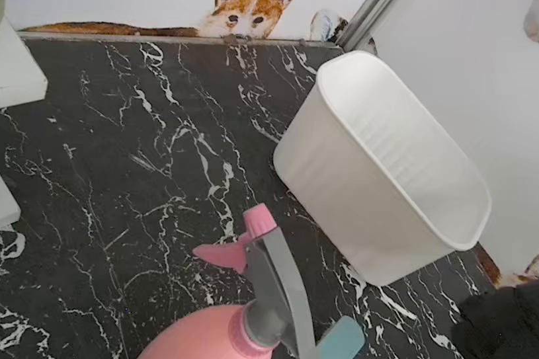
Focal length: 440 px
Now find how far the white storage box @ <372, 166> is from the teal brush @ <341, 343>.
16.6 centimetres
Please work out how wide the white storage box @ <372, 166> is.
20.7 centimetres
